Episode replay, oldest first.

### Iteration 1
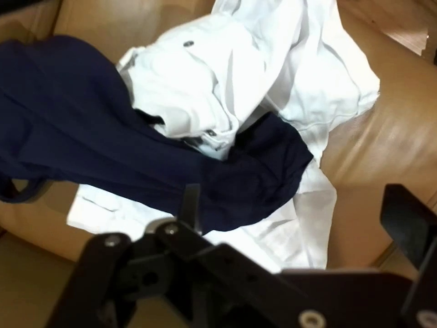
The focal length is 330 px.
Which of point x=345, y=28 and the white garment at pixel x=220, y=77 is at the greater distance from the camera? point x=345, y=28
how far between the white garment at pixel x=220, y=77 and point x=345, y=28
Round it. 23 centimetres
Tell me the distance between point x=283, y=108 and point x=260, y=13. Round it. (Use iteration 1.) 10 centimetres

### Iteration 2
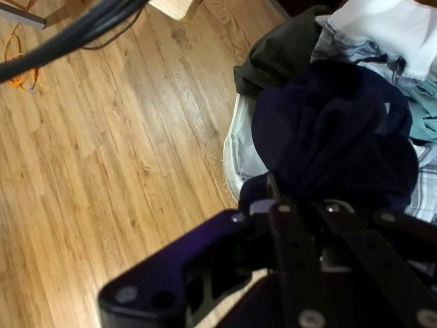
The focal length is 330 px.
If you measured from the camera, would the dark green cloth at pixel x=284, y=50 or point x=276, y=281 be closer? point x=276, y=281
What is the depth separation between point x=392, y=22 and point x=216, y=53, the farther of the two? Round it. 102 centimetres
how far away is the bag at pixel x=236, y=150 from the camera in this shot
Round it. 48 centimetres
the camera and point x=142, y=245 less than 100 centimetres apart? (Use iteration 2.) no
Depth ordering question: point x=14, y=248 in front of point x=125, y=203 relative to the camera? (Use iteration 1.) no
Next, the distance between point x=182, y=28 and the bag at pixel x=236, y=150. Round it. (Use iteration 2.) 112 centimetres
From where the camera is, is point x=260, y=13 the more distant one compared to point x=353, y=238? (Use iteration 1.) no
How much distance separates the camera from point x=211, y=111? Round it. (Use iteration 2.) 136 centimetres
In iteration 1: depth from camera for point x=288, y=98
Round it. 36 centimetres
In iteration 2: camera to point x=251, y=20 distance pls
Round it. 127 centimetres
